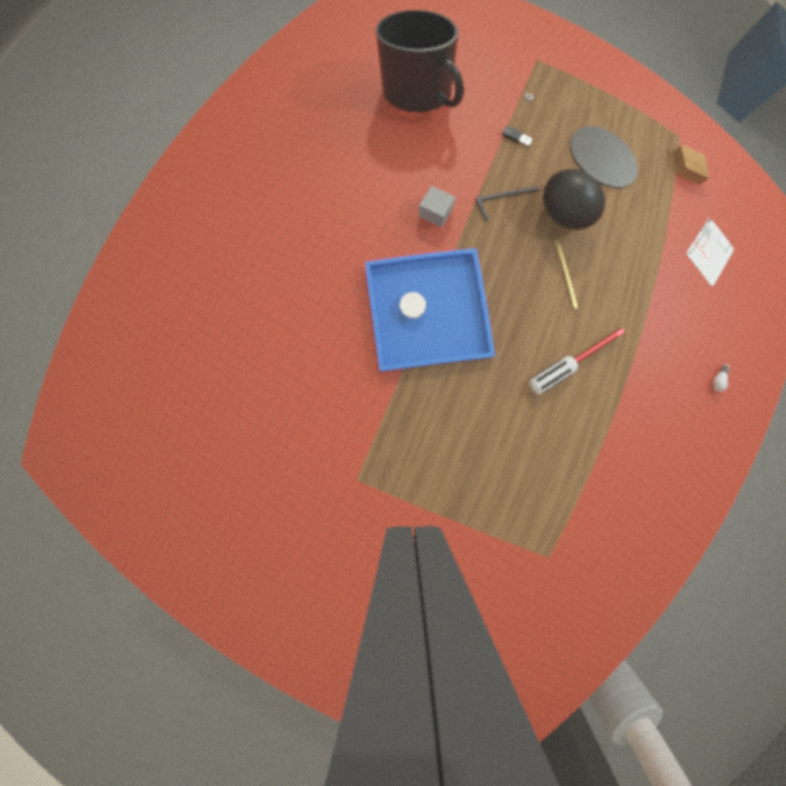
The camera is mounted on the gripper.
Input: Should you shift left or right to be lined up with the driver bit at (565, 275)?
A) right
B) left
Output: A) right
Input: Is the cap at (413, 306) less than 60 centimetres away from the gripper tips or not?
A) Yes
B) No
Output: A) Yes
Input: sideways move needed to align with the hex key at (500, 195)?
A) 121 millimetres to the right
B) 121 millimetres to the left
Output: A) 121 millimetres to the right
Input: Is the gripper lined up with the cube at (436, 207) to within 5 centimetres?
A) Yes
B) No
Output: B) No
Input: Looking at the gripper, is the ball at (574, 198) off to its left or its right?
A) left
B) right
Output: B) right
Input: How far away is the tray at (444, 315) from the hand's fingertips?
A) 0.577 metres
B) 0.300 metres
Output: B) 0.300 metres
